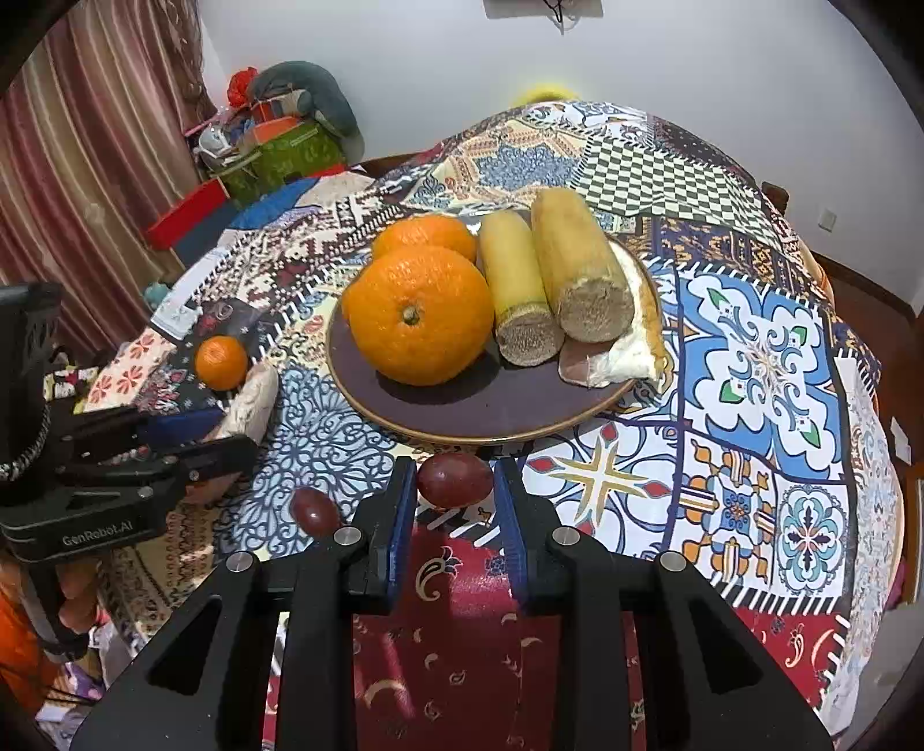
Operator: Teleop here, how wide is the small orange at (421,308) so I can set the jaws?
Options: 19.0 cm | 11.0 cm | 6.3 cm
Robot: 6.3 cm
Operator: How far back from the lens is the plate?
Options: 16.6 cm | 35.3 cm | 75.4 cm
Robot: 16.6 cm
Operator: Camera distance of the small orange at (421,308)?
Options: 14.4 cm | 8.0 cm
Robot: 14.4 cm
